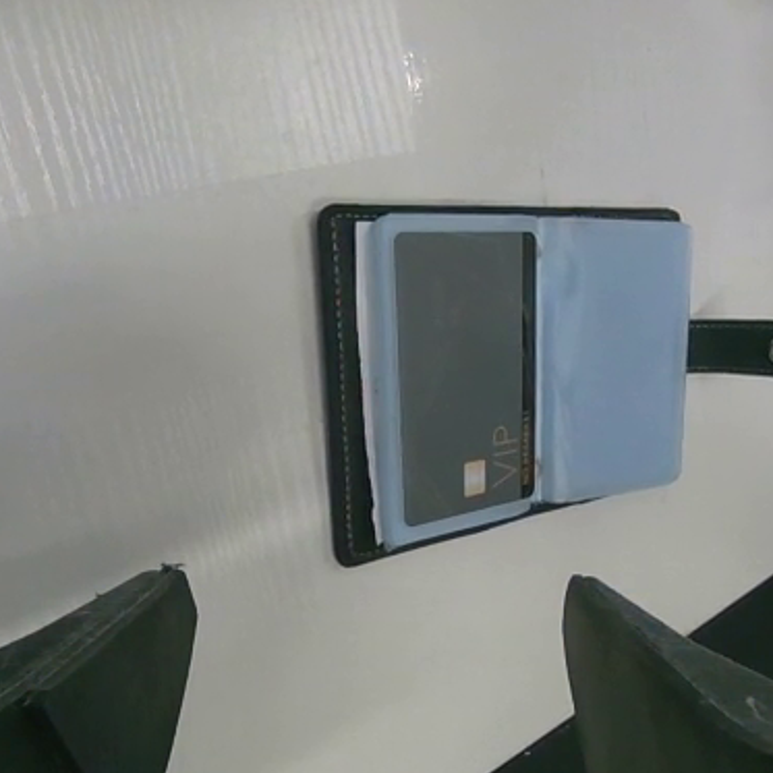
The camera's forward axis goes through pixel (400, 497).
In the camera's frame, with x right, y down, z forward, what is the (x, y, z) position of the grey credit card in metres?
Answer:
0.019, -0.064, 0.242
